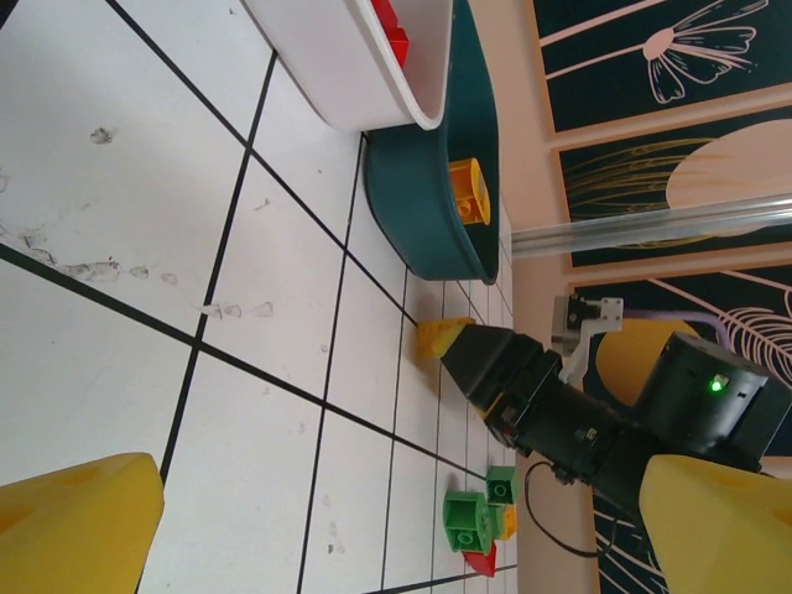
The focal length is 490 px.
Along the tool axis, the teal tub at [408, 157] sits beyond the tool tip by 27cm.
The three-part move needed to put the fingertips on the white container at [331, 43] is 3cm left, 8cm up and 21cm forward.
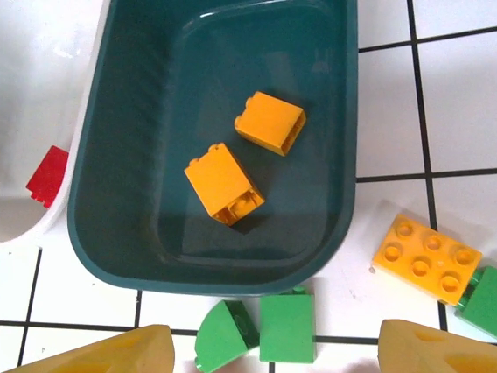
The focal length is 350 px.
Along the tool axis, the yellow brick at [416, 253] sits beyond the tool tip by 9cm.
The three-part move needed to put the fingertips on the teal tub at [182, 63] is 7cm left, 6cm up and 24cm forward.
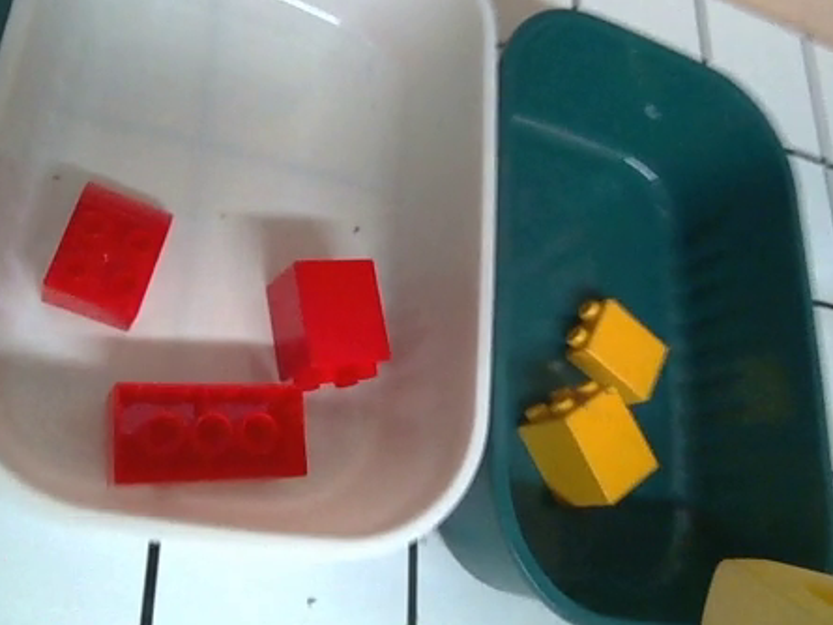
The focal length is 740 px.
Along the tool axis, the white container at [255, 51] sits beyond the tool tip by 26cm.
